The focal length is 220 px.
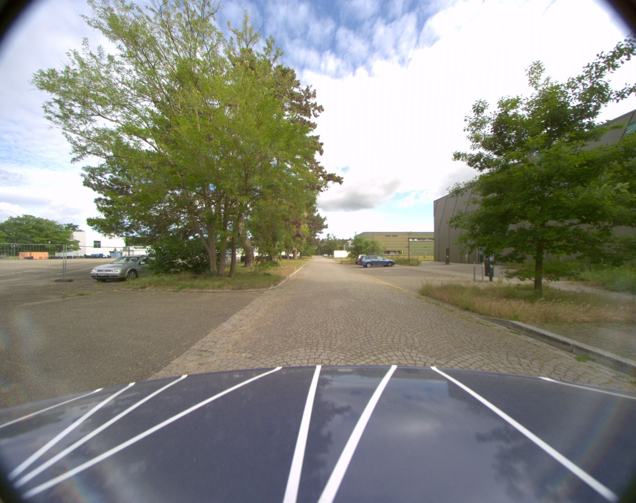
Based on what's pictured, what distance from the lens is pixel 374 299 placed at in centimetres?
822

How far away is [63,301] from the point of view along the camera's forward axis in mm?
8107

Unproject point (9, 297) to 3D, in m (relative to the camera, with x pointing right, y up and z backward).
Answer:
(-12.01, -1.67, -8.66)

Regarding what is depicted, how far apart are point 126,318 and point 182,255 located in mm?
6408

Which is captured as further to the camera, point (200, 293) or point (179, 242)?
point (179, 242)

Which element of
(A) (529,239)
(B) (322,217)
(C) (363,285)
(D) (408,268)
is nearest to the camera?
(A) (529,239)

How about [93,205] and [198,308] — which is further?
[93,205]

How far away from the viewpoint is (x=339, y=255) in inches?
2996

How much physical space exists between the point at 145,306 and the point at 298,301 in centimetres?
494

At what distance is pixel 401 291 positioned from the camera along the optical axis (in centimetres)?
1080

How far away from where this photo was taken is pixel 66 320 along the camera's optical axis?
5622mm

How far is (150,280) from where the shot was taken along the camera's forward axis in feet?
33.3

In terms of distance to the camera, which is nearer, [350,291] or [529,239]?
[529,239]

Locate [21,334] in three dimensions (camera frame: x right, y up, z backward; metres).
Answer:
(-6.17, -1.67, -4.63)

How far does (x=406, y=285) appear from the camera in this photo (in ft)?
41.2

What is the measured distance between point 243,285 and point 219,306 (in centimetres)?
318

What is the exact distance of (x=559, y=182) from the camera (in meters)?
6.62

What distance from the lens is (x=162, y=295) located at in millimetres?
9159

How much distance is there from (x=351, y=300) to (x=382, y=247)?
70.3 m

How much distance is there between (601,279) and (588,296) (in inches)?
196

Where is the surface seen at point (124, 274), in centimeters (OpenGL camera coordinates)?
(-1042, -107, -1193)

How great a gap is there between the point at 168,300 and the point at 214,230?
15.1 feet

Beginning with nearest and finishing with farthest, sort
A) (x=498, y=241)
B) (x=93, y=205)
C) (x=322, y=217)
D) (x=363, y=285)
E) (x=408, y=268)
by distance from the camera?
(x=498, y=241), (x=363, y=285), (x=93, y=205), (x=408, y=268), (x=322, y=217)
